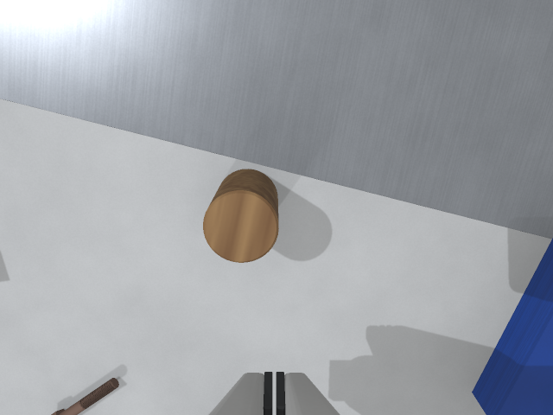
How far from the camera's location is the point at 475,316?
24.3 centimetres

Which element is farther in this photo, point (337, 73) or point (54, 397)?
point (54, 397)

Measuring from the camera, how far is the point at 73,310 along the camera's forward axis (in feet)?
0.790

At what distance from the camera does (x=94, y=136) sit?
21.7 cm

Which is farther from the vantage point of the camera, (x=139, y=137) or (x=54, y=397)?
(x=54, y=397)

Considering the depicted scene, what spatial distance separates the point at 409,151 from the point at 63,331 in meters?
0.200

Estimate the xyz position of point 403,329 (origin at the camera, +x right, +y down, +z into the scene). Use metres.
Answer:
(0.068, 0.065, 0.244)

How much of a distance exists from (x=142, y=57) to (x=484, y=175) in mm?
170

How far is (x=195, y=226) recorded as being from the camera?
229mm

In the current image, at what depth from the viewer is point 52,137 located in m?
0.217

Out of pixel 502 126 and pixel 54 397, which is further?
pixel 54 397

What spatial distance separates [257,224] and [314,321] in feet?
0.288

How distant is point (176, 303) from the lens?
240 mm

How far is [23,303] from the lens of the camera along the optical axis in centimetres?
24.0

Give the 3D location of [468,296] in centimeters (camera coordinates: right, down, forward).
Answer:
(10.0, 4.6, 23.9)

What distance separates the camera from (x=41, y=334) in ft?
0.801

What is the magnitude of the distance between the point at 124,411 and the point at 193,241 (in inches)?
4.30
